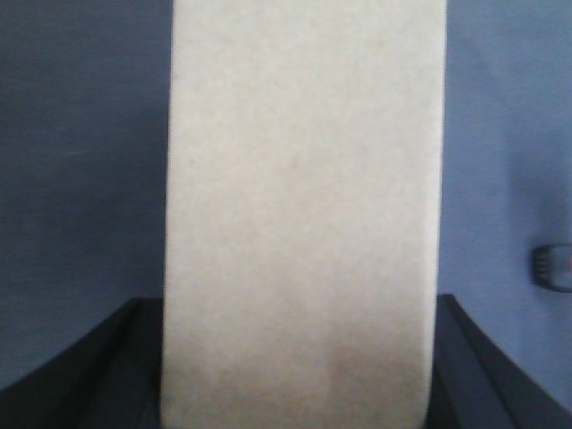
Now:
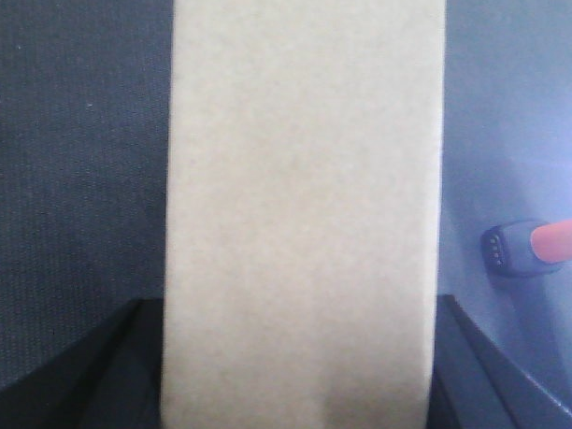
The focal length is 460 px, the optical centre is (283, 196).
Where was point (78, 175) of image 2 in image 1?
hidden
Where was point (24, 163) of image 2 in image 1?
hidden
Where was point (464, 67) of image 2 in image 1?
[546, 103]
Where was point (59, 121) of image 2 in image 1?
hidden
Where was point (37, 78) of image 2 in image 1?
hidden
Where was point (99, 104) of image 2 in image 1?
hidden
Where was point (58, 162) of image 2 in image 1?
hidden
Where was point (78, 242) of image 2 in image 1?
hidden
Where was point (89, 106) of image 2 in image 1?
hidden
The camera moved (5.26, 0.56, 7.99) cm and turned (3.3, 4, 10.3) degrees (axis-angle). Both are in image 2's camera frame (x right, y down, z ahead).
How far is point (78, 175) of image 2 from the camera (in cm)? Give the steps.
Match in image 1: hidden, so can't triangulate
Estimated depth ≈ 25.5 cm
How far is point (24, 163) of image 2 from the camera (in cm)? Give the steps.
Match in image 1: hidden, so can't triangulate
Estimated depth ≈ 24.3 cm
